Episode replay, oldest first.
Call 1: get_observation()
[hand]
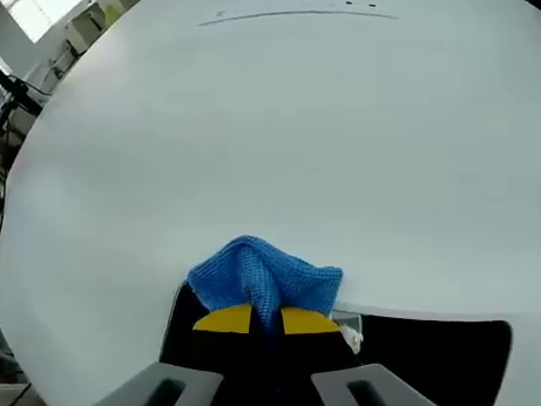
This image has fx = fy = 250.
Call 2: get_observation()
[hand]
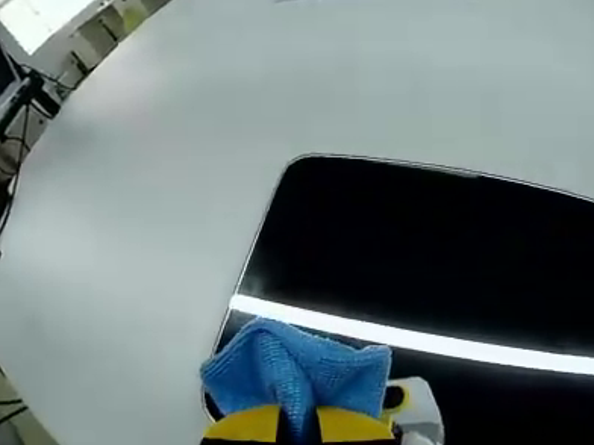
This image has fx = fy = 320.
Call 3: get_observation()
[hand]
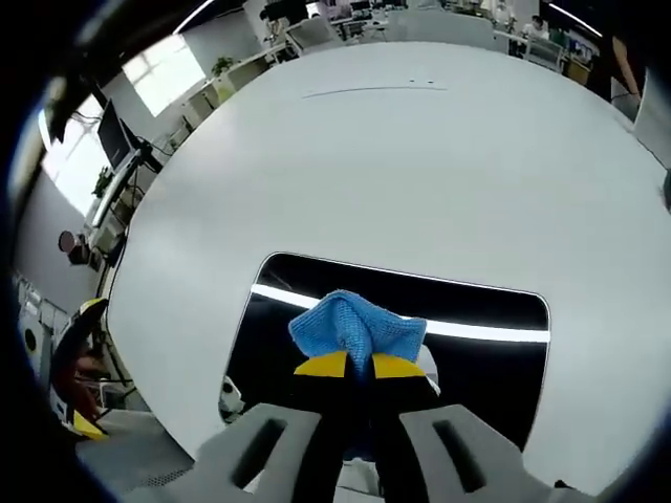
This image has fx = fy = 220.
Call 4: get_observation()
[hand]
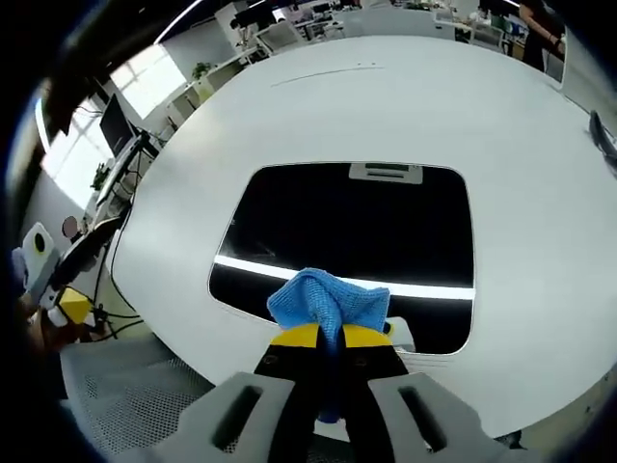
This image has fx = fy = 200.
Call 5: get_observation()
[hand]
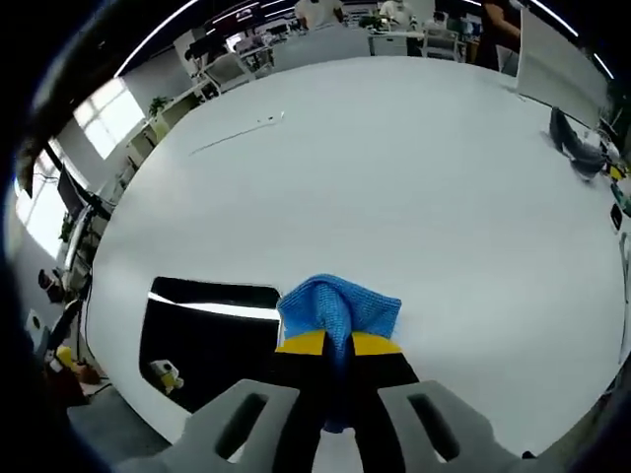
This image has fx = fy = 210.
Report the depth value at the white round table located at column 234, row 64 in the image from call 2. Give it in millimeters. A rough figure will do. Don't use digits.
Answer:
three hundred eighteen millimetres
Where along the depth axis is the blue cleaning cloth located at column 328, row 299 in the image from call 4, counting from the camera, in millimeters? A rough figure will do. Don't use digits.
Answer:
one hundred five millimetres
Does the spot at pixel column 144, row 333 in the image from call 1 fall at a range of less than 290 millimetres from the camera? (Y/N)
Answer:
Y
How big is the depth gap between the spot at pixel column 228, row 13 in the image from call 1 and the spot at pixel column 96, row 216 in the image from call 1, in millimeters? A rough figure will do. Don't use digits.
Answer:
one hundred thirteen millimetres
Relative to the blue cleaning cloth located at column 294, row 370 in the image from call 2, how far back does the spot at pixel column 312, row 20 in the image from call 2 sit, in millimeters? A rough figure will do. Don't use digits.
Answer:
two hundred thirty-three millimetres
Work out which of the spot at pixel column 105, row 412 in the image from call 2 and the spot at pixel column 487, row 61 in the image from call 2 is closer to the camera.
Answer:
the spot at pixel column 105, row 412 in the image from call 2
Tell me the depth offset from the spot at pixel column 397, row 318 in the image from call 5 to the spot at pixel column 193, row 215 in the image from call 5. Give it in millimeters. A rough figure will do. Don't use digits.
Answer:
one hundred twenty-eight millimetres
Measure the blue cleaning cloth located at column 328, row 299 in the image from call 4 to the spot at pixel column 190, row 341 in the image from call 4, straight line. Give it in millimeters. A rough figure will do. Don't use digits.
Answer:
one hundred seventy millimetres
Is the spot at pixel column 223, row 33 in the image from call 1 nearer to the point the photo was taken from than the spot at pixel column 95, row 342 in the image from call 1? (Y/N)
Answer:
N
